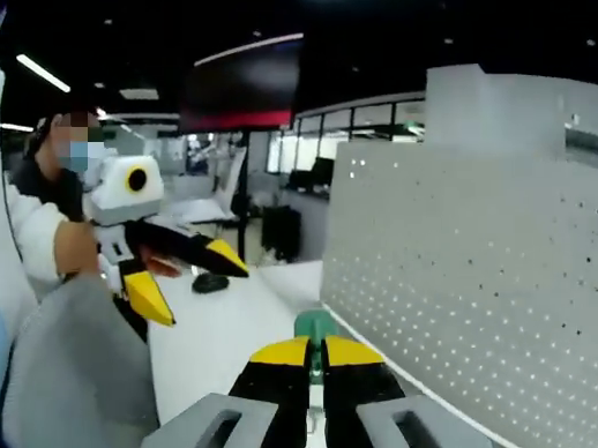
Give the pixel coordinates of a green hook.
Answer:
[313,329]

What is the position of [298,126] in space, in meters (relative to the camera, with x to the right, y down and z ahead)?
(-0.038, -2.407, 5.712)

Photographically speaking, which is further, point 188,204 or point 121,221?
point 188,204

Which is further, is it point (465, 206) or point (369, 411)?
point (465, 206)

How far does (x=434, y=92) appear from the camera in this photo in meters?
2.305

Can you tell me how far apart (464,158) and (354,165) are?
22.2cm

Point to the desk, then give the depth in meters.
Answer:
(219, 330), 0.429 meters

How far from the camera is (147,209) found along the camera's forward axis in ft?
0.724

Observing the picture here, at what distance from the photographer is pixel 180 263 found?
24.7cm

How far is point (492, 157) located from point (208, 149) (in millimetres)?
4849

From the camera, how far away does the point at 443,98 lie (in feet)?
7.286

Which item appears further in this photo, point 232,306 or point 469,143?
point 469,143

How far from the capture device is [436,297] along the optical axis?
0.963ft

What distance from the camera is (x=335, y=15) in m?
1.816

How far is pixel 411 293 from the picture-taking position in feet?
1.100

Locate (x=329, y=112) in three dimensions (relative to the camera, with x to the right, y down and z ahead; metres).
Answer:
(0.649, -2.474, 5.002)

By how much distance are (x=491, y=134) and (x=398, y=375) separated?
8.751 ft

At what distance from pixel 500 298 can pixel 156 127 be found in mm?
5667

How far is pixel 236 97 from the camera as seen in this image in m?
0.773
